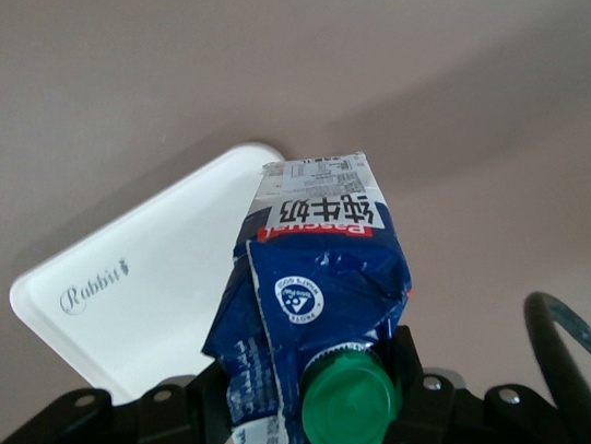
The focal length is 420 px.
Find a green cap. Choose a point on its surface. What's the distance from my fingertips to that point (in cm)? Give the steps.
Where the fingertips would meet: pixel (324, 345), depth: about 16.4 cm
Green cap: pixel (347, 410), depth: about 11.7 cm
Ahead = object depth - fingertip depth = 11.7 - 16.4 = -4.7 cm
Right of the fingertips: about 1.0 cm
Down from the fingertips: about 0.1 cm
Total distance = sqrt(ahead^2 + right^2 + down^2) = sqrt((-4.7)^2 + 1.0^2 + 0.1^2) = 4.8 cm
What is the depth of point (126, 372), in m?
0.465
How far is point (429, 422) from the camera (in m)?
0.093
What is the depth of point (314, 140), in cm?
39.7
